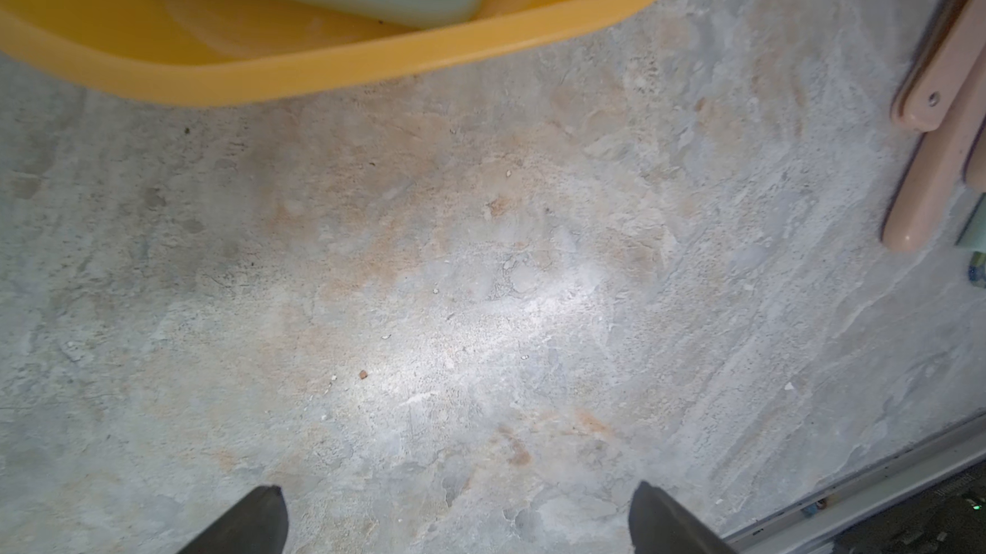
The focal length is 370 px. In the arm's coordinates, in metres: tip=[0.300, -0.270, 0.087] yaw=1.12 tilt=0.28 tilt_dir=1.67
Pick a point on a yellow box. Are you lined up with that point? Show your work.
Yellow box: at (287, 70)
Going straight down, the gripper lands at: (421, 355)
Offset right in the image ≈ -0.030 m
Offset up in the image ≈ 0.091 m
Image right, in the arm's axes = (cos(yaw), sin(yaw)) = (cos(1.12), sin(1.12)) = (0.436, 0.900)
Image up, in the arm's axes = (-sin(yaw), cos(yaw)) = (-0.900, 0.436)
Move = offset right × image right + offset up × image up = -0.030 × (0.436, 0.900) + 0.091 × (-0.900, 0.436) = (-0.095, 0.013) m
Goal = tip + move = (0.300, -0.270) + (-0.095, 0.013) = (0.205, -0.257) m
Length of the move = √((-0.095)² + 0.013²) = 0.096 m
Lined up (within 0.02 m)? 0.096 ≥ 0.02, so no
